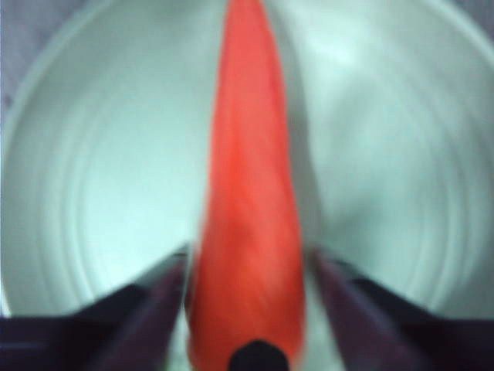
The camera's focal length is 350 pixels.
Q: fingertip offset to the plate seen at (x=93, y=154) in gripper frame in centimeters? 7.4 cm left, 2.6 cm up, 4.2 cm forward
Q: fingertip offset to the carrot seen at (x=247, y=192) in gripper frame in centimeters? 0.2 cm left, 3.1 cm up, 1.4 cm back
